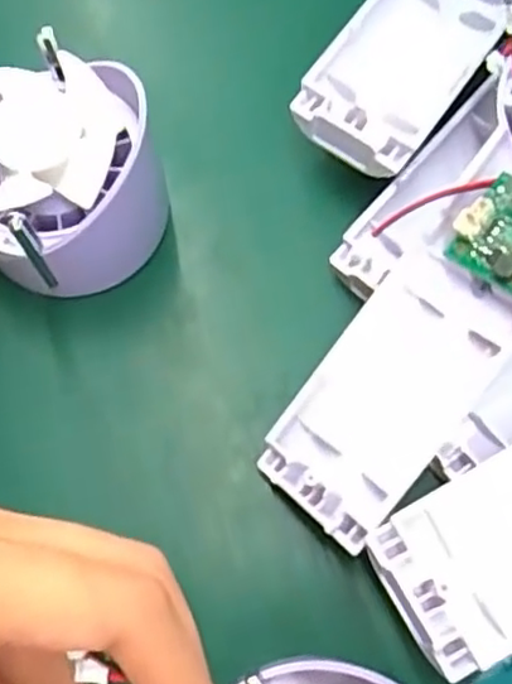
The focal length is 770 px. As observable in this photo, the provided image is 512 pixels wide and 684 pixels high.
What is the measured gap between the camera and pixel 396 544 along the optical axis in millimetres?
198

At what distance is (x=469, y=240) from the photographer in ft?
0.697

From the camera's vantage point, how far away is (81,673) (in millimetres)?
168

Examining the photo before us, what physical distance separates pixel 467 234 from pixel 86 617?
13.9 centimetres

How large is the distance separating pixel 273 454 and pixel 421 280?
0.067 m

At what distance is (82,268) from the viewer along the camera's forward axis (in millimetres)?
234

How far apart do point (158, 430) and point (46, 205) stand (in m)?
0.076

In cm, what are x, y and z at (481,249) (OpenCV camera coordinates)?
(6.2, -2.5, 21.2)

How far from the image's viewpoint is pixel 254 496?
0.742 feet

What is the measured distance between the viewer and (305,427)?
22.4 centimetres

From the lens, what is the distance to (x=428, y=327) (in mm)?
224

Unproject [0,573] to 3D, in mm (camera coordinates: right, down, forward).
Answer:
(-50, 46, 150)

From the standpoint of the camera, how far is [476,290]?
220mm

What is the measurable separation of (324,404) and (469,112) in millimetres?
108

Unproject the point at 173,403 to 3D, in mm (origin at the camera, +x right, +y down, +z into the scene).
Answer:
(-26, 20, 243)

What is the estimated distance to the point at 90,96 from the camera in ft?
0.723
